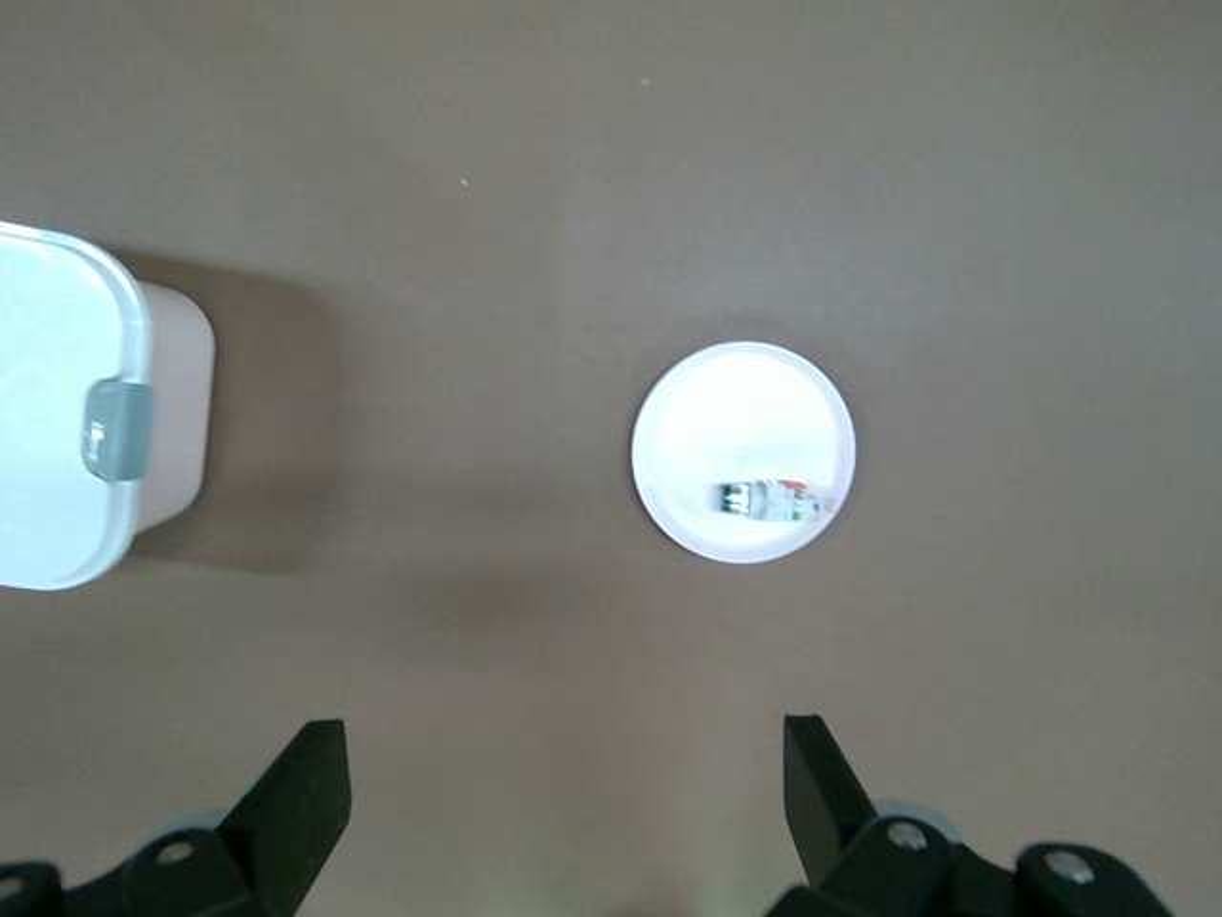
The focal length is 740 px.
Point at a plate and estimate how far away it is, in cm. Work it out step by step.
Pixel: (745, 409)
Endpoints: (632, 452), (854, 452)
Size in pixels = 854 − 632 = 222 px
True size ≈ 18.5 cm
Distance from the camera = focal length × true size / size in pixels = 740 × 18.5 / 222 = 61.7 cm
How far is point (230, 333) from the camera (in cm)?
62.0
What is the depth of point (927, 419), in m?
0.626
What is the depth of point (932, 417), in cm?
62.5
